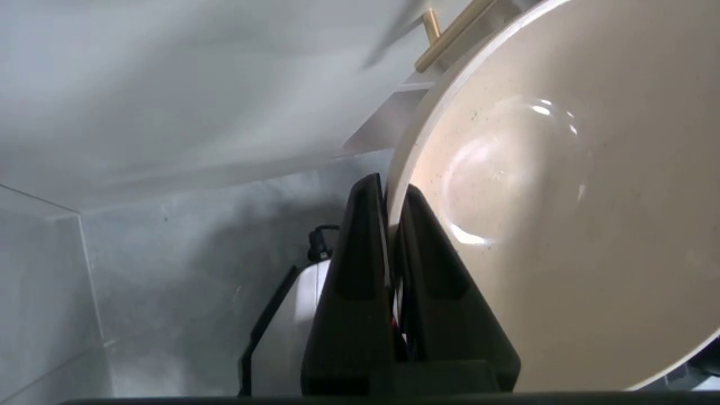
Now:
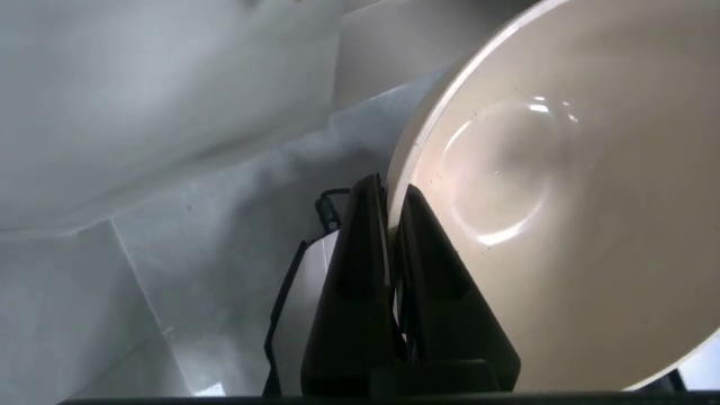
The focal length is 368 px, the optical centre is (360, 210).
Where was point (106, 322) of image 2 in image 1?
[65, 319]
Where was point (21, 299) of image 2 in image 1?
[12, 274]
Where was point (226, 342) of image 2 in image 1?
[172, 363]
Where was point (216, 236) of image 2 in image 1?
[188, 253]
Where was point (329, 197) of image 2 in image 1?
[321, 231]
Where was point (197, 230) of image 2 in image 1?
[170, 243]
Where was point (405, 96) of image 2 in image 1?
[378, 161]
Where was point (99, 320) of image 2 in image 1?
[61, 315]
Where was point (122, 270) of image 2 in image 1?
[83, 271]
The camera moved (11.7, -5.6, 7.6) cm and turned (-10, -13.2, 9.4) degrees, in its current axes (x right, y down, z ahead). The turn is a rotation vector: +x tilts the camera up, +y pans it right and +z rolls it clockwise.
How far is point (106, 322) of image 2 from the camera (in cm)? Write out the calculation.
Same point in image 1: (65, 319)
Lens distortion: small
Without the rotation = (65, 319) rotated by (10, 13.2, -9.4) degrees = (205, 275)
Shift in x = 205 - 106 = 99 px
Pixels from centre = 205 - 360 = -155 px
Depth = (focal length * move right - pixels from centre * move ahead) / shift = (368 * 11.7 - (-155) * 7.6) / 99 = (4305.6 - (-1178)) / 99 = 5483.6 / 99 = 55.4 cm
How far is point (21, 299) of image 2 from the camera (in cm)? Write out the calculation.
Same point in image 1: (12, 274)
Lens distortion: small
Without the rotation = (12, 274) rotated by (10, 13.2, -9.4) degrees = (158, 244)
Shift in x = 158 - 21 = 137 px
Pixels from centre = 158 - 360 = -202 px
Depth = (focal length * move right - pixels from centre * move ahead) / shift = (368 * 11.7 - (-202) * 7.6) / 137 = (4305.6 - (-1535.2)) / 137 = 5840.8 / 137 = 42.6 cm
